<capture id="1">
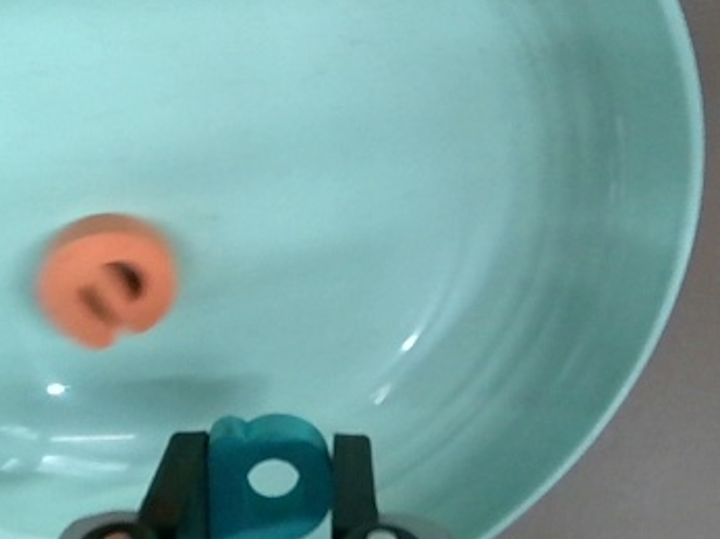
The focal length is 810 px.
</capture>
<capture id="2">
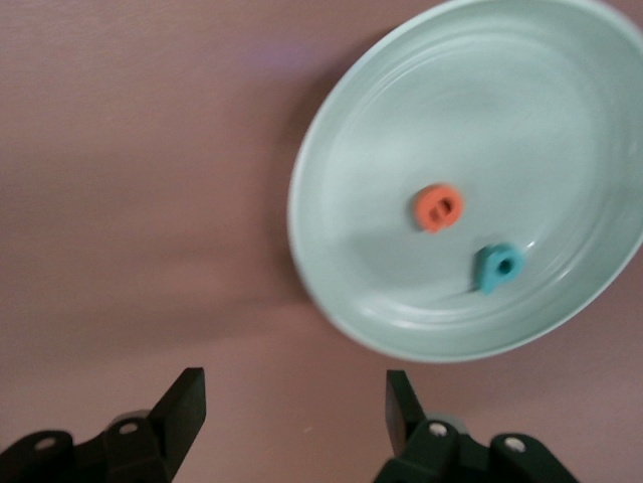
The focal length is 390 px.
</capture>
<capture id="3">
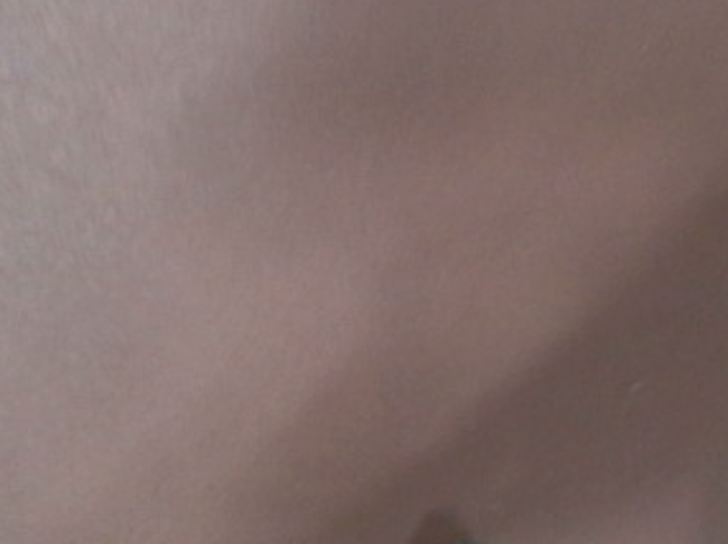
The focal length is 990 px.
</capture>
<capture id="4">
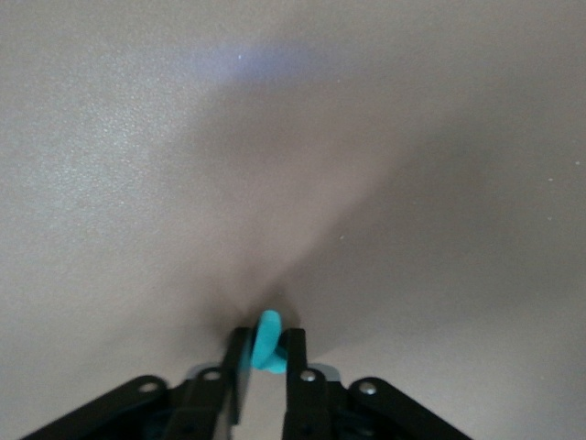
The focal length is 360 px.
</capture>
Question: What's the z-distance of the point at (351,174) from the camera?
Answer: About 14.4 cm.

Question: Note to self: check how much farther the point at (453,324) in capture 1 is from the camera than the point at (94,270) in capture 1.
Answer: About 3.7 cm.

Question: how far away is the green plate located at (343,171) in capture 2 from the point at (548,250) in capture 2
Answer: About 13.8 cm.

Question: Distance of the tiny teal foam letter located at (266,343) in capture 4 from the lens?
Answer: About 14.4 cm.

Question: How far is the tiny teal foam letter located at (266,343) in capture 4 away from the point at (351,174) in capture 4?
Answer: About 7.7 cm.

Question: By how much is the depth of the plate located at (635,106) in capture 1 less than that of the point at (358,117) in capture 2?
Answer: 3.5 cm.

